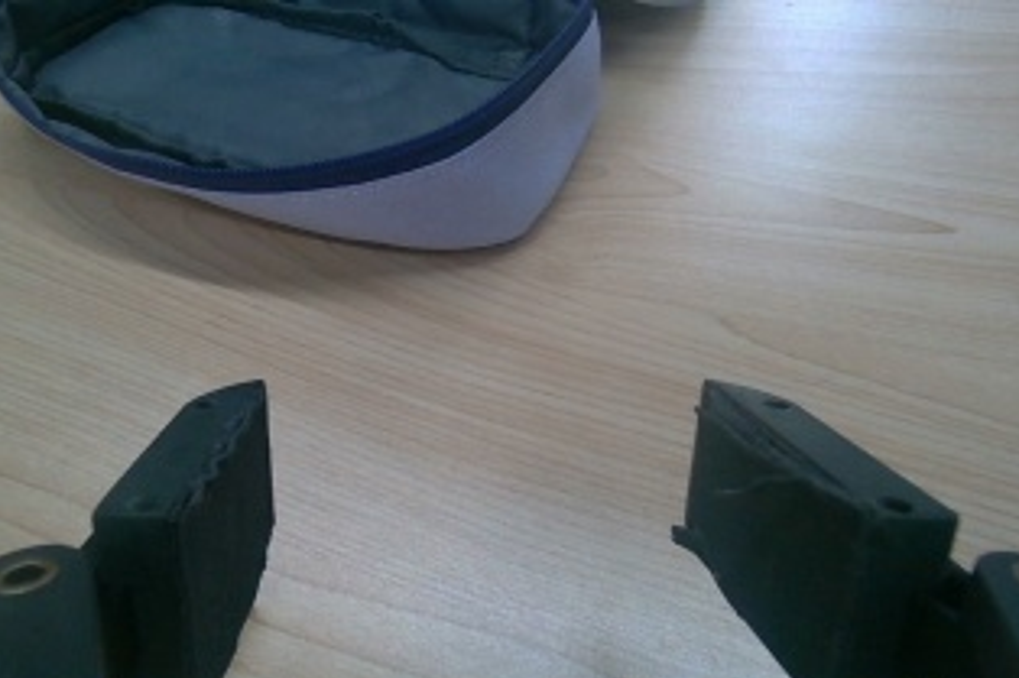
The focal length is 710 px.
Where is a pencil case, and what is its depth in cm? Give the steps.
Position in the image: (368, 121)
Opposite edges: (30, 124), (589, 124)
Span in pixels = 589 − 30 = 559 px
True span ≈ 17.7 cm
Distance = focal length × true span / span in pixels = 710 × 17.7 / 559 = 22.5 cm
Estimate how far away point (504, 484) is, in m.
0.167
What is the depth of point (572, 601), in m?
0.150
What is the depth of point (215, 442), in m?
0.085
